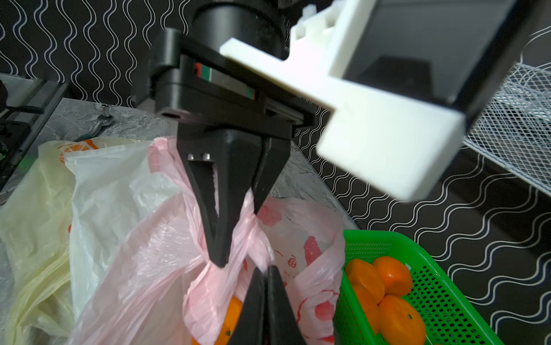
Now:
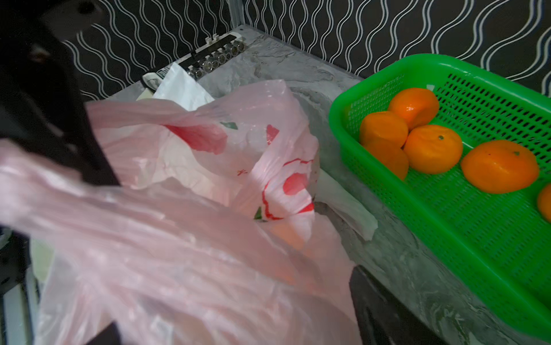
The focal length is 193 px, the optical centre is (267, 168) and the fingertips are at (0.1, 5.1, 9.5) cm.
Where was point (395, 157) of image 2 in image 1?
[371, 311]
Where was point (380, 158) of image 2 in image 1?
[359, 304]
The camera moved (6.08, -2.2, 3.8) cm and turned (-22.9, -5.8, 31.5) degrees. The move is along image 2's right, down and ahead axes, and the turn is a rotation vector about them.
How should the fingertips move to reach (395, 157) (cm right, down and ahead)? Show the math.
In image 1: (371, 311)
Lens distortion: small, but non-square pixels can throw off triangulation
Depth ≈ 27.7 cm
Right of the camera ≈ 18.5 cm
Down from the camera ≈ -1.5 cm
From the fingertips = (right, down, depth) − fingertips = (18.5, -1.5, 27.7) − (0.1, 5.1, 9.5) = (18.4, -6.6, 18.2) cm
Would closing now pinch that exact spot? no
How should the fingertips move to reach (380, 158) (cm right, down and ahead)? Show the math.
In image 1: (359, 304)
Lens distortion: small, but non-square pixels can throw off triangulation
Depth ≈ 27.8 cm
Right of the camera = (x − centre x) × depth / focal length = (380 − 267) × 27.8 / 193 = 16.3 cm
Down from the camera = (y − centre y) × depth / focal length = (158 − 168) × 27.8 / 193 = -1.4 cm
From the fingertips = (right, down, depth) − fingertips = (16.3, -1.4, 27.8) − (0.1, 5.1, 9.5) = (16.2, -6.5, 18.3) cm
Would closing now pinch that exact spot? no
